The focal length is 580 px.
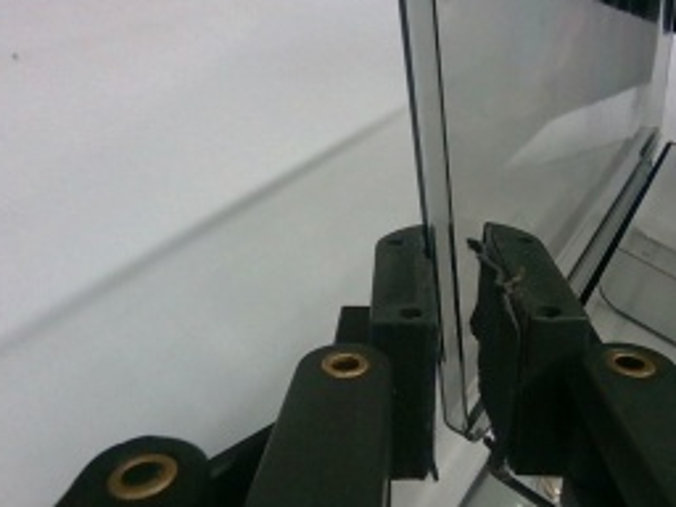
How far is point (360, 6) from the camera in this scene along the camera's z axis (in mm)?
384

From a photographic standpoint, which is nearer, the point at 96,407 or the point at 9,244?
the point at 96,407

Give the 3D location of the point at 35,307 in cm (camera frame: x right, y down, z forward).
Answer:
(-8.6, 1.6, 17.3)

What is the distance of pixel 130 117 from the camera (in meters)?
0.249

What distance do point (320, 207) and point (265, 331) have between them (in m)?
0.065

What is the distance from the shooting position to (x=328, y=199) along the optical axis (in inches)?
9.05

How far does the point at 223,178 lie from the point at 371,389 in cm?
17.5

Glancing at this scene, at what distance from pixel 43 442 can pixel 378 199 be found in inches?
5.61

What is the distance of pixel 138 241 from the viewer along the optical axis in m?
0.198

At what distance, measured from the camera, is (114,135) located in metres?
0.238

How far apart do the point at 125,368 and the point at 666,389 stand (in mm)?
139

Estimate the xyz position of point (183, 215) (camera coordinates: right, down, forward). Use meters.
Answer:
(-0.054, -0.014, 0.210)

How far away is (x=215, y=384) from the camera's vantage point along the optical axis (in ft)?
0.532

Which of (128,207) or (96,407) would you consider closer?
(96,407)

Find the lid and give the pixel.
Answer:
(540, 85)

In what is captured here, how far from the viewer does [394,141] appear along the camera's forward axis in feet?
0.884

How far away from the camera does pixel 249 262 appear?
198 millimetres

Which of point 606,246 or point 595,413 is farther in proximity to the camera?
point 606,246
